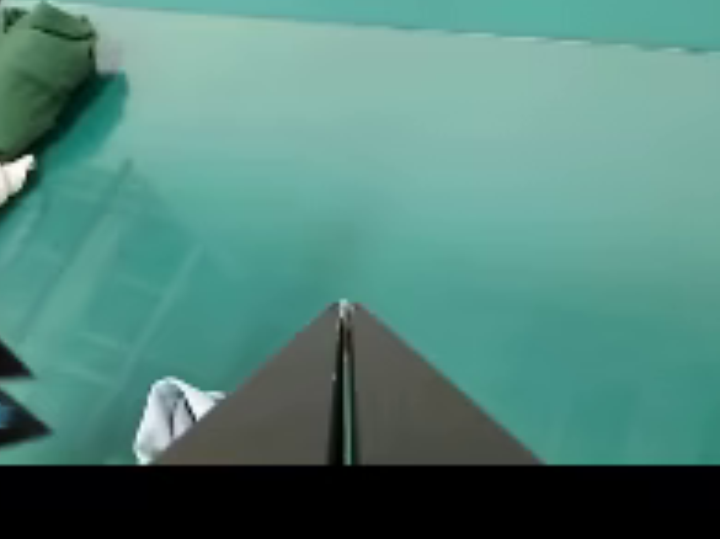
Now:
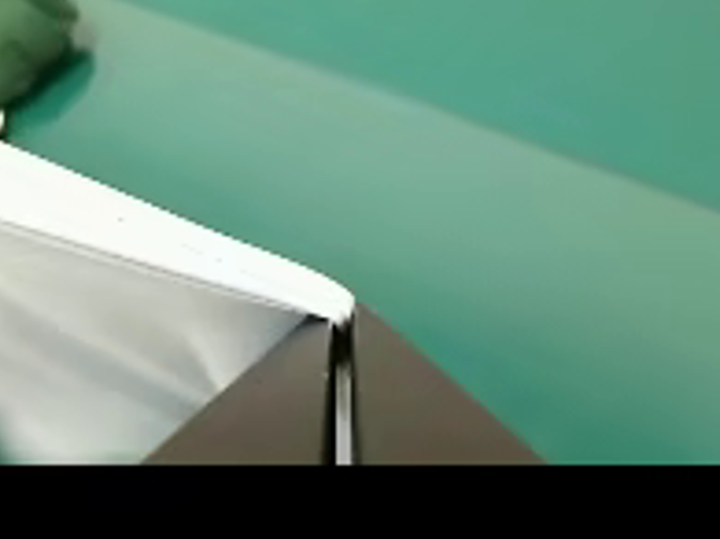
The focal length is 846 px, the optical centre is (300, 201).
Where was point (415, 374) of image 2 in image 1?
on the gripper
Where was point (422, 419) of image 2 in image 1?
on the gripper
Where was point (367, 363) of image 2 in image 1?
on the gripper
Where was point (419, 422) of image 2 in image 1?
on the gripper
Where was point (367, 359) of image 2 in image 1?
on the gripper
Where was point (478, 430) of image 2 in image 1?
on the gripper
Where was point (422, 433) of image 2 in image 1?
on the gripper
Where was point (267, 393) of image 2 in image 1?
on the gripper
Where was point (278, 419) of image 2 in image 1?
on the gripper
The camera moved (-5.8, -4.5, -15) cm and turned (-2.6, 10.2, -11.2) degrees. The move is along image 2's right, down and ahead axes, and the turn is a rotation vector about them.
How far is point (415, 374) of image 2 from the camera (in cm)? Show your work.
Match in image 1: it moves with the camera, so can't triangulate
Depth: about 13.5 cm
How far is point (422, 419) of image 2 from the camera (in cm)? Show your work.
Match in image 1: it moves with the camera, so can't triangulate
Depth: about 11.7 cm
